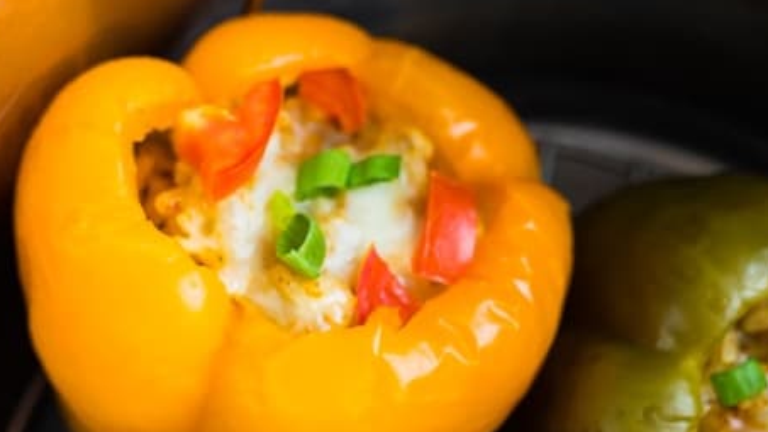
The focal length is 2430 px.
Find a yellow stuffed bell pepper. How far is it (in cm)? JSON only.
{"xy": [290, 273], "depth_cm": 37.2}
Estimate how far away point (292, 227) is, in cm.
37.1
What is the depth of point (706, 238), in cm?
38.7
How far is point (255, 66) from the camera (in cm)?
38.1
